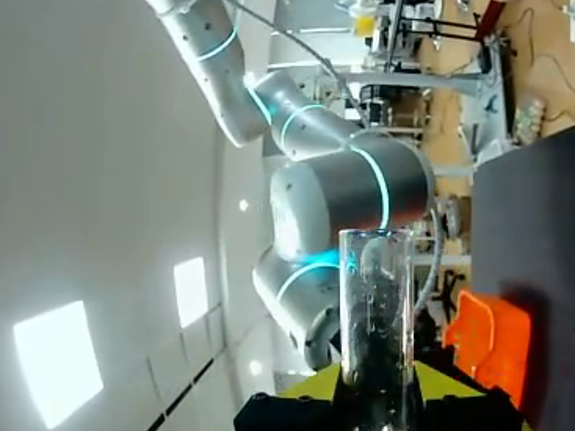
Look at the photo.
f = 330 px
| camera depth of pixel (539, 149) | 0.33 m |
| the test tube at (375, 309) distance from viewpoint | 0.11 m |
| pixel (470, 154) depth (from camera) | 2.13 m |
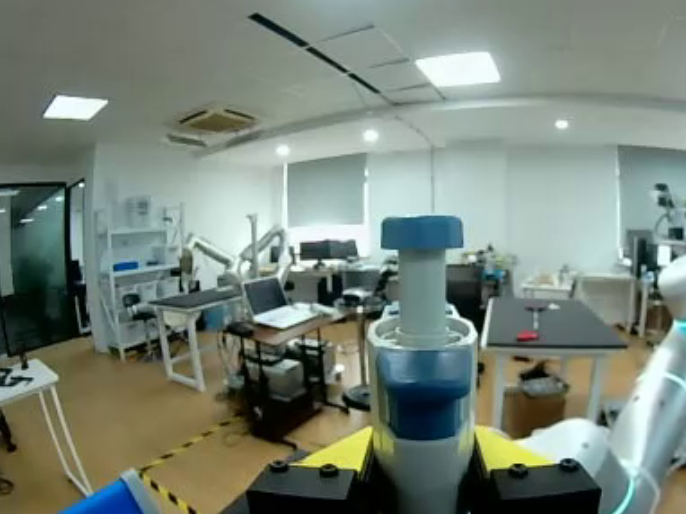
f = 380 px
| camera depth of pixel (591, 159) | 4.13 m |
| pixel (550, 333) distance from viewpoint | 1.70 m |
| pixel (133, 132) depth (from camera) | 3.94 m |
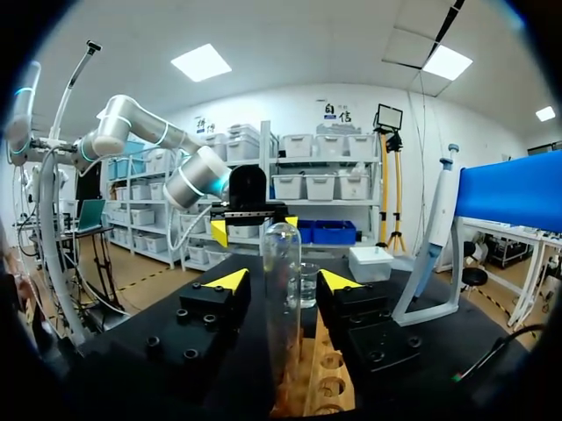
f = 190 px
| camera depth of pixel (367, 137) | 1.62 m |
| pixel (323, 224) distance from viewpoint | 2.13 m |
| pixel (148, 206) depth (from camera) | 2.83 m |
